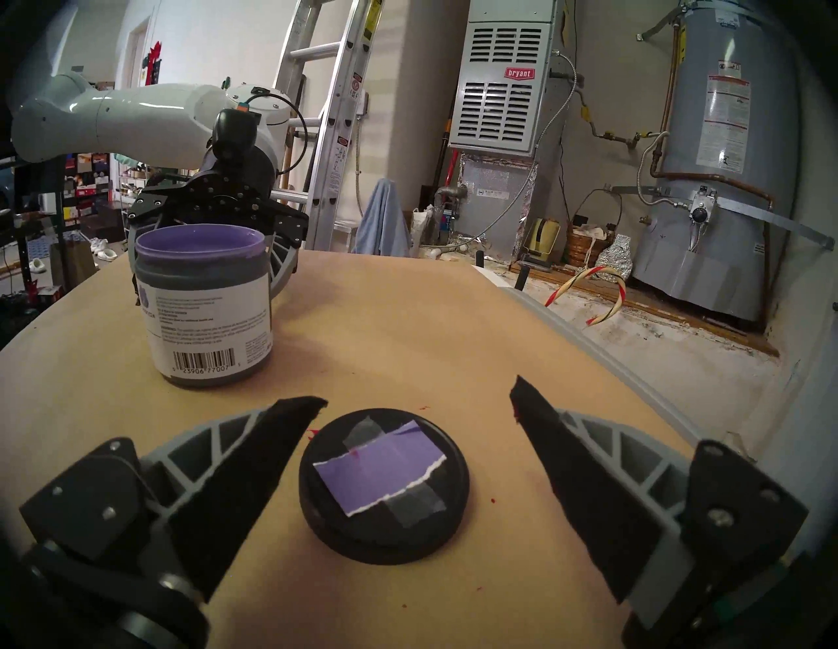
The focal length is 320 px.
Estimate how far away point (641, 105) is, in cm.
140.1
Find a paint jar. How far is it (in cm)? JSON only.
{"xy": [202, 275], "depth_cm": 14.4}
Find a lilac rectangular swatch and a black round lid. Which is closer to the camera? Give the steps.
Lilac rectangular swatch: pixel (379, 469), depth ≈ 13.0 cm
Black round lid: pixel (400, 530), depth ≈ 10.7 cm
Depths: 10.7 < 13.0
Answer: black round lid
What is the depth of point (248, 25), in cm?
165.5
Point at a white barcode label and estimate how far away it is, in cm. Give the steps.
Pixel: (222, 359)
Endpoints: (174, 361), (234, 357)
Size in the image = √((234 - 174)² + (361 - 357)²) = 60 px
Real size ≈ 3.2 cm
Depth = focal length · real size / size in the image = 320 · 3.2 / 60 = 17.1 cm
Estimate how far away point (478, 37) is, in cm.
110.4
